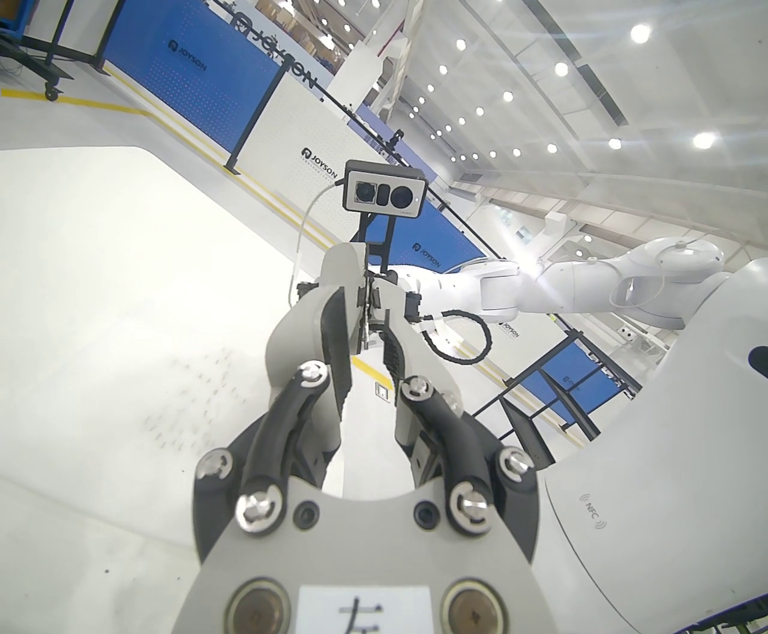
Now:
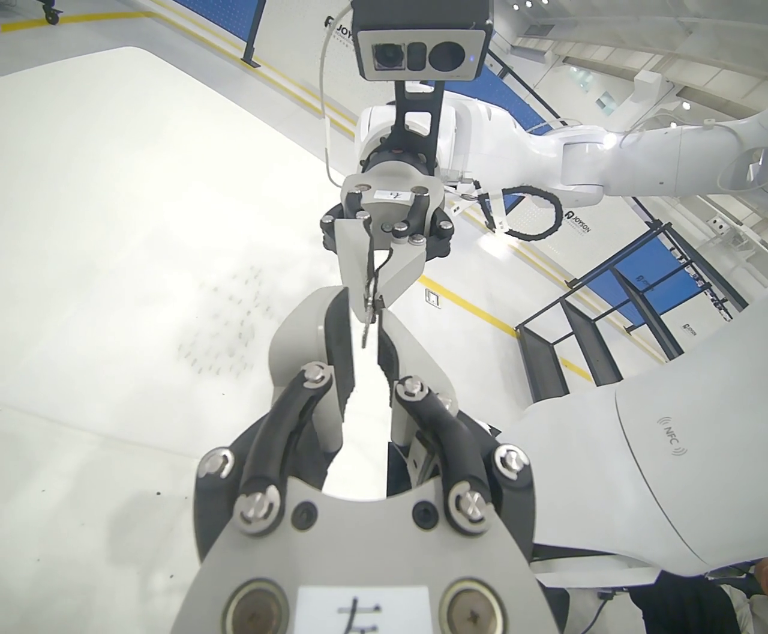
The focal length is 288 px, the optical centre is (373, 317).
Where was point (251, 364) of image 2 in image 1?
[213, 442]
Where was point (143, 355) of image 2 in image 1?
[110, 424]
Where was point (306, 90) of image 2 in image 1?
[277, 198]
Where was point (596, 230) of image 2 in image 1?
[524, 336]
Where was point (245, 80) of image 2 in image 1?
[225, 183]
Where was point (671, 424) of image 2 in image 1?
[590, 500]
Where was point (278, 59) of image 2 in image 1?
[256, 170]
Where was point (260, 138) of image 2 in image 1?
[242, 239]
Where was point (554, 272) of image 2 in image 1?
[492, 371]
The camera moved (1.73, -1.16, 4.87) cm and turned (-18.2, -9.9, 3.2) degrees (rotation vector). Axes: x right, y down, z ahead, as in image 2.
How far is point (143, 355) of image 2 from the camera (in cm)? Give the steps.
Same point in image 1: (110, 424)
Lens distortion: too large to triangulate
Depth by eye: about 23.1 cm
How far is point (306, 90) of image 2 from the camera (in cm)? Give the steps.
Same point in image 1: (277, 198)
Lens distortion: too large to triangulate
Depth by eye: about 265.4 cm
